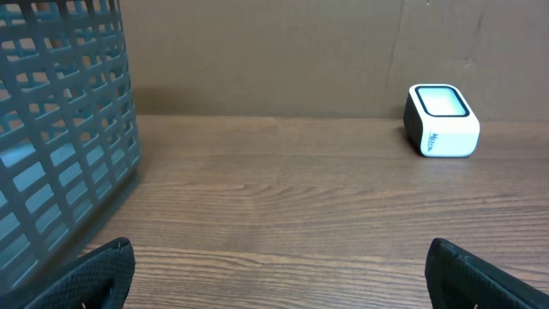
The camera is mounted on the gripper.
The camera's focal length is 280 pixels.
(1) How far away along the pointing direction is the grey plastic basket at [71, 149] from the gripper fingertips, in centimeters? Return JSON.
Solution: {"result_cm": 17.2}
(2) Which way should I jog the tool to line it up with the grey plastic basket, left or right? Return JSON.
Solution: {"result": "left"}
